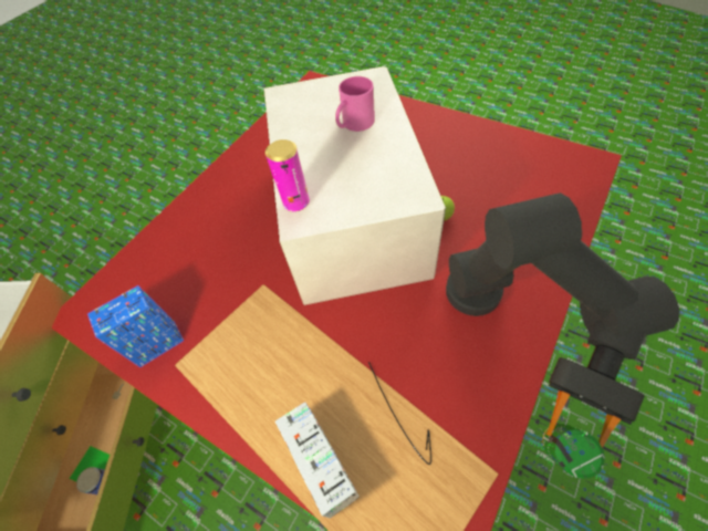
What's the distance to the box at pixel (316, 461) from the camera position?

26.2 inches

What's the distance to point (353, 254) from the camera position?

32.2 inches

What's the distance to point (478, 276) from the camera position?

30.8 inches

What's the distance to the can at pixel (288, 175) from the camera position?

27.5 inches

